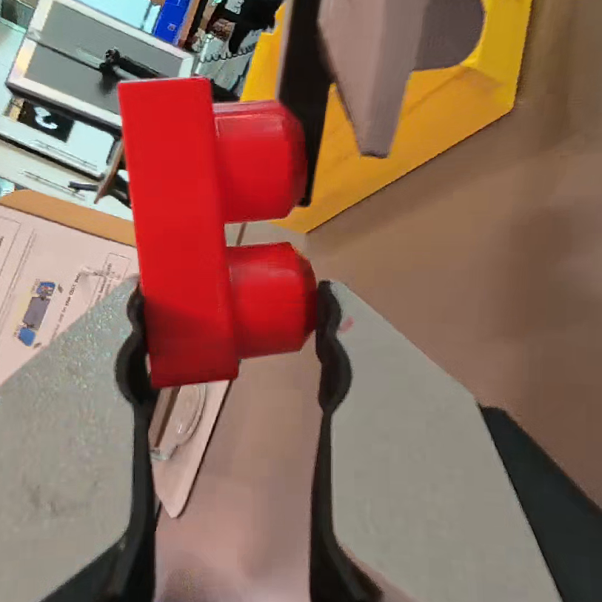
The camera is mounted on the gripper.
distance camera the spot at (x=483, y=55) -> About 37.0 centimetres.
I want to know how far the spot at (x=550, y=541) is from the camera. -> About 7.4 centimetres.
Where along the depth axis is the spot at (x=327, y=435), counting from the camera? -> About 9.1 centimetres.
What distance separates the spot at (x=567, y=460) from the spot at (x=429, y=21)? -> About 18.8 centimetres.
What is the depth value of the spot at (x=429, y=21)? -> About 18.8 centimetres.
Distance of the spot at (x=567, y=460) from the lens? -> About 26.7 centimetres.
